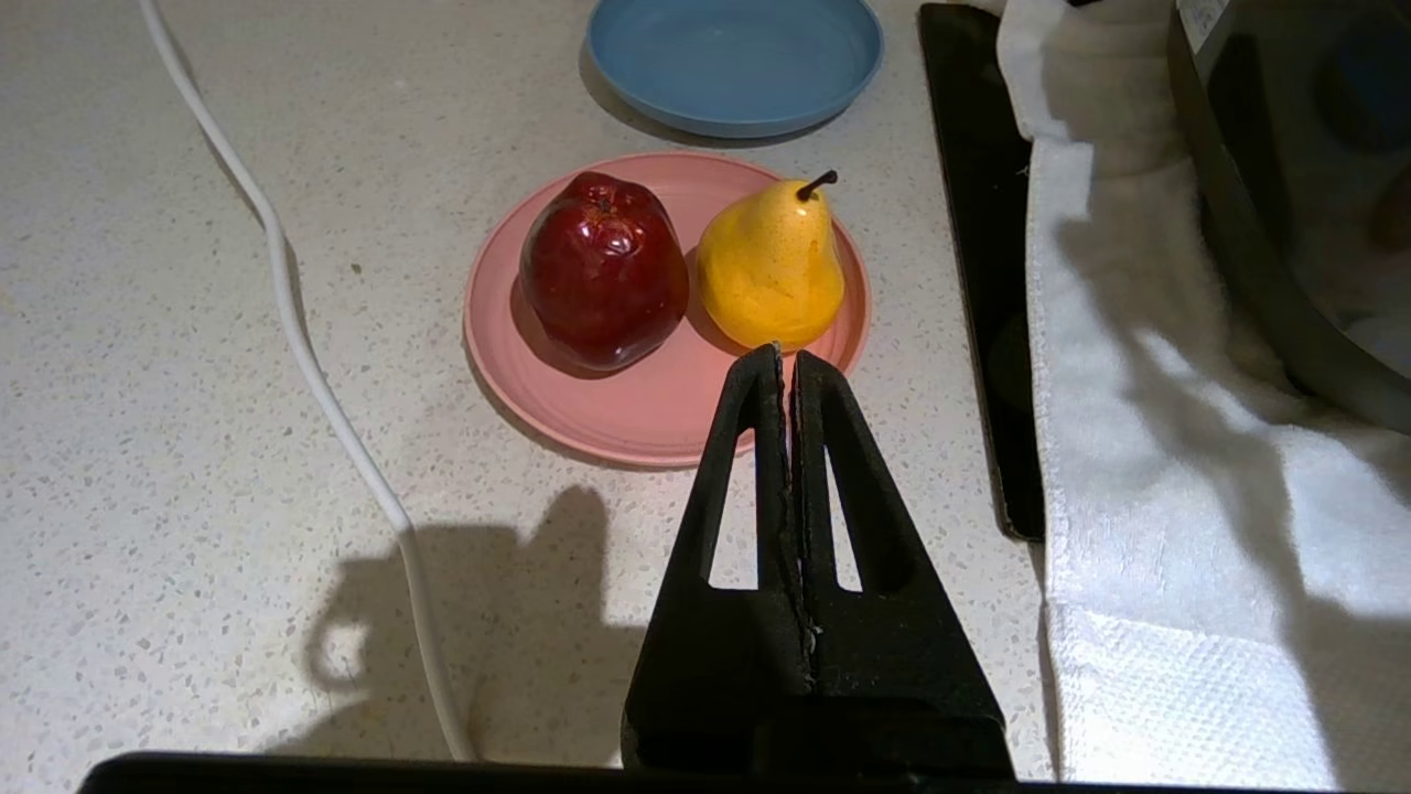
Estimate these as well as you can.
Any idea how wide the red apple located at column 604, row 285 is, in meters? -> 0.069
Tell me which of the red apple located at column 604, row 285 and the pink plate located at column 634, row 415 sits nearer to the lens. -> red apple
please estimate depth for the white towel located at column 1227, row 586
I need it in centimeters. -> 30.1
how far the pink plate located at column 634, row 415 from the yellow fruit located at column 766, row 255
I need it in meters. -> 0.096
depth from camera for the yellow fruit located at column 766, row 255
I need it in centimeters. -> 30.8
